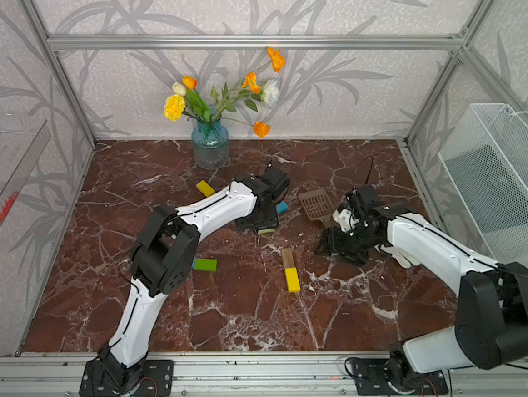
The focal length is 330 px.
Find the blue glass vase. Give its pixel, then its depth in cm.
(210, 141), 105.9 cm
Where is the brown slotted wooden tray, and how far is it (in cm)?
(318, 206), 105.2 cm
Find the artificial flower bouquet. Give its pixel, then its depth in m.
(182, 102), 0.924 m
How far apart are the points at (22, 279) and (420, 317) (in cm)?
104.2
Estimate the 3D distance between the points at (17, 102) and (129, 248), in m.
0.491
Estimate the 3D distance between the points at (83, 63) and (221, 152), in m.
0.514
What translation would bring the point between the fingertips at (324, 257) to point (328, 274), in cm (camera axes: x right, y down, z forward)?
2.0, 5.8, 3.8
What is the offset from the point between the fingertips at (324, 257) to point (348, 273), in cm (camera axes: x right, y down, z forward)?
7.5, 5.5, 3.6
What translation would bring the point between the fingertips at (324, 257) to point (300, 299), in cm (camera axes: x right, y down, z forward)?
-6.5, 10.9, -0.5
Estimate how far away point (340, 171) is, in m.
1.148
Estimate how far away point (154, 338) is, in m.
0.810
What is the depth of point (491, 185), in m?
1.002
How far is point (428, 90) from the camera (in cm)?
111.7
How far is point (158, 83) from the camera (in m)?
1.091
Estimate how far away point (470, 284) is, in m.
0.443
